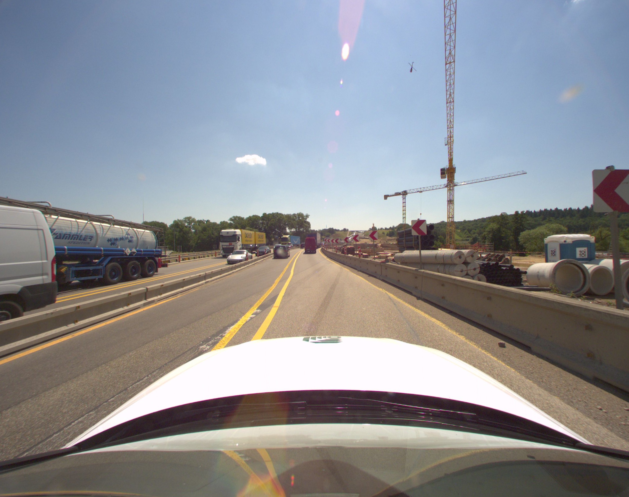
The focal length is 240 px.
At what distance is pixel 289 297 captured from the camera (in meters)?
7.25

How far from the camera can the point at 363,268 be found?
14.0 metres

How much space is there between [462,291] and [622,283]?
21.3ft

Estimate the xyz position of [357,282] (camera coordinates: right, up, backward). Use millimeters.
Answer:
(1661, -1485, -10079)

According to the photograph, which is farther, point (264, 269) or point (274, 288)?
point (264, 269)

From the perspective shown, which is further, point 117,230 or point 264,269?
point 264,269

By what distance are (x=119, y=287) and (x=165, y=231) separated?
634 cm

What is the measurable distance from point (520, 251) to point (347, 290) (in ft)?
136

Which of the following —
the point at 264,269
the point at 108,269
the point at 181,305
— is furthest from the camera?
the point at 264,269

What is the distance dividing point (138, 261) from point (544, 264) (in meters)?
18.8

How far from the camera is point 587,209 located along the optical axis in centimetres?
281

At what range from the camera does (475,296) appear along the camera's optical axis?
180 inches

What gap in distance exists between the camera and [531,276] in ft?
30.9

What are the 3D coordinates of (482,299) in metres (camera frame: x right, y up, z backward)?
(3.05, -0.95, -4.38)

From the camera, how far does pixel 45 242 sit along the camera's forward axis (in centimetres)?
510

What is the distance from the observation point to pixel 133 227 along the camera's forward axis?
12594 mm

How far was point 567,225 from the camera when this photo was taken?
67851mm

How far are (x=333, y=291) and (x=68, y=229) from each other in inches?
282

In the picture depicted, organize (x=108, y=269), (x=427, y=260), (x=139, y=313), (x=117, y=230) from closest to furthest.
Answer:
(x=139, y=313) → (x=427, y=260) → (x=108, y=269) → (x=117, y=230)

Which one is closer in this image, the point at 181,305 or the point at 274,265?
the point at 181,305

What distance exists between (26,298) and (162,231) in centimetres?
1126

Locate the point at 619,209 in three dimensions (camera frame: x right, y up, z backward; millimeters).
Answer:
(3591, 449, -2812)

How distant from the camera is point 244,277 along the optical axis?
12401 mm
